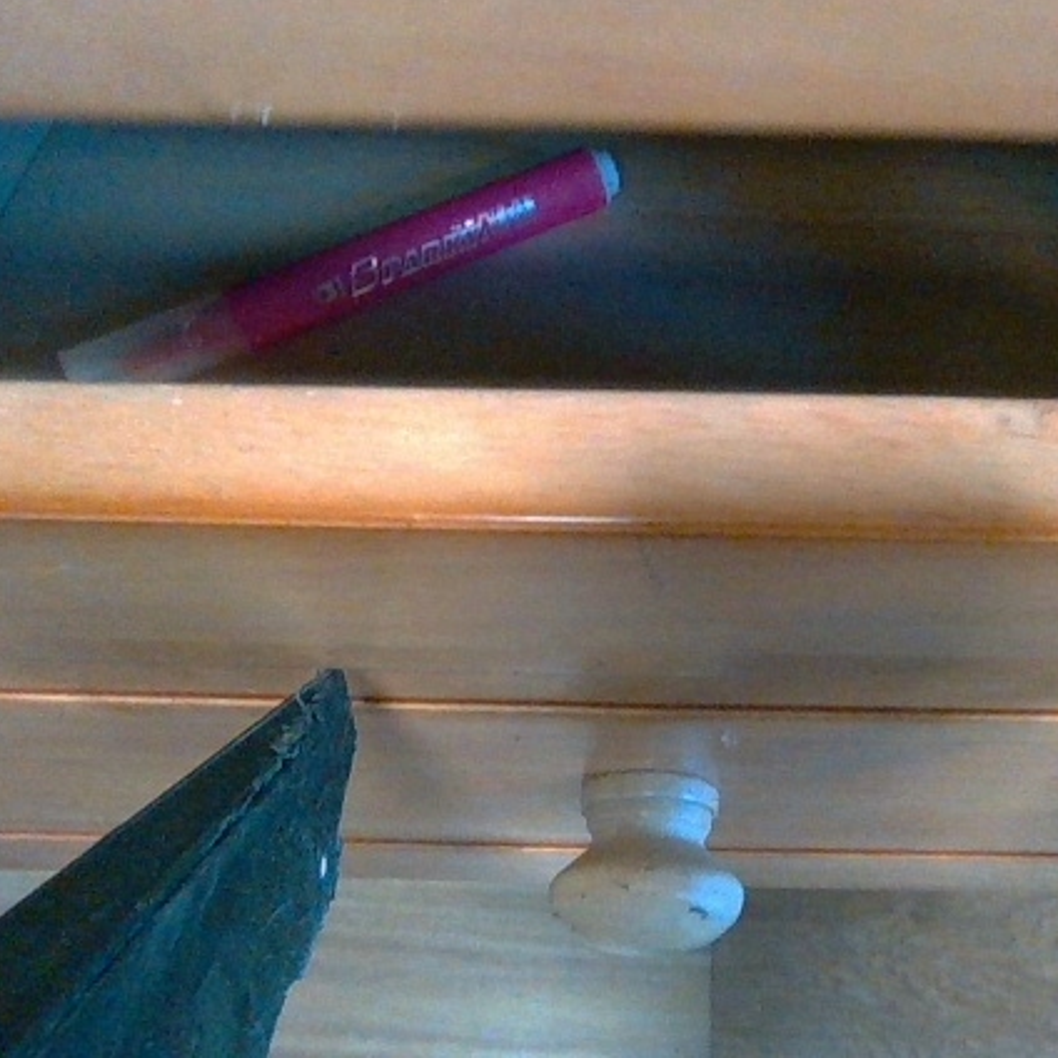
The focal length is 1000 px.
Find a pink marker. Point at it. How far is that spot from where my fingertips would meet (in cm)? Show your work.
Where the fingertips would meet: at (741, 694), depth ≈ 10.0 cm
Pink marker: at (350, 268), depth ≈ 21.6 cm
Forward = object depth - fingertip depth = 21.6 - 10.0 = 11.6 cm
Right of the fingertips ≈ -7.6 cm
Down from the fingertips ≈ -6.7 cm
Total distance = √(forward² + right² + down²) = √(11.6² + (-7.6)² + (-6.7)²) = 15.4 cm
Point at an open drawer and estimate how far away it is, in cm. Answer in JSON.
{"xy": [662, 462], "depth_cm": 7.6}
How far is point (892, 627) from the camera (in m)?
0.087
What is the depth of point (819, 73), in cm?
8.8
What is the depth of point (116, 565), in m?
0.084
